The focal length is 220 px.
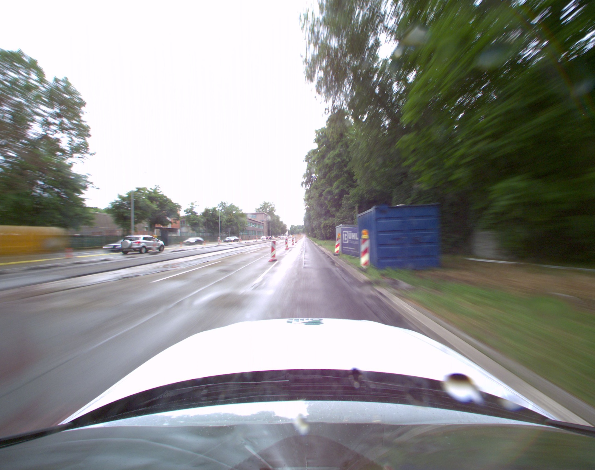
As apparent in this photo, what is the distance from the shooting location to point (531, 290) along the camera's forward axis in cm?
501

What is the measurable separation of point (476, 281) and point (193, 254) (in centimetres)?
1825

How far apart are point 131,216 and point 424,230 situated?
35.7 m

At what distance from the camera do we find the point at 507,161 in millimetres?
7029

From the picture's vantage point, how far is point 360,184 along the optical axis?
15.4 metres

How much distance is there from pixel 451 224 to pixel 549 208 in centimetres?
530

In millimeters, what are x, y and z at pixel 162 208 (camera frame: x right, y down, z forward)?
(-24547, -4389, 39290)

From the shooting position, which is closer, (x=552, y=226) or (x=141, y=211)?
(x=552, y=226)

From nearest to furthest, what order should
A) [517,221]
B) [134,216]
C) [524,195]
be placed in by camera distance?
[524,195], [517,221], [134,216]

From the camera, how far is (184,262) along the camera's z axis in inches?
520

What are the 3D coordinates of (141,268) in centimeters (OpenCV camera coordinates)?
(-778, 168, 1079)

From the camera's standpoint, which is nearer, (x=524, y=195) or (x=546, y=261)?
(x=524, y=195)

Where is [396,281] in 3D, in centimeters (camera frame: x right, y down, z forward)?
(291, 145, 686)

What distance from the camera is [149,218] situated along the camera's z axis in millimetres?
40956

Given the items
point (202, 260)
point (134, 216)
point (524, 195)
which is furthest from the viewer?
point (134, 216)

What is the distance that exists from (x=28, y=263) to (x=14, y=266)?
160 centimetres

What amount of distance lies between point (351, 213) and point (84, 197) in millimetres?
31576

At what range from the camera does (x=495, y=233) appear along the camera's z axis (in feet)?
27.8

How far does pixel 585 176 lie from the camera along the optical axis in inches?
213

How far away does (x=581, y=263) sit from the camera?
6.60 metres

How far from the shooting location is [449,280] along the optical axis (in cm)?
610

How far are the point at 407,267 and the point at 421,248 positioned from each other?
866 mm

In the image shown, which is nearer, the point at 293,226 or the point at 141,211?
the point at 293,226
